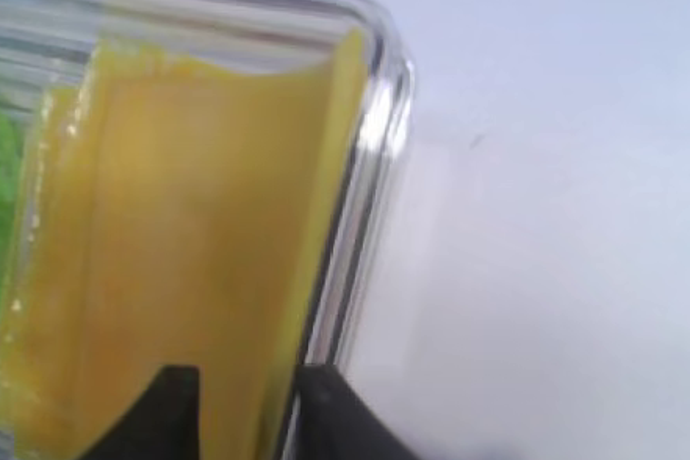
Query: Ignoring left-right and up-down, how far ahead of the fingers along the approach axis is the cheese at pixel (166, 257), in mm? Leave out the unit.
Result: 47
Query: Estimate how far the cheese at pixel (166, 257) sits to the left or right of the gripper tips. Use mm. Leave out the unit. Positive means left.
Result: 17
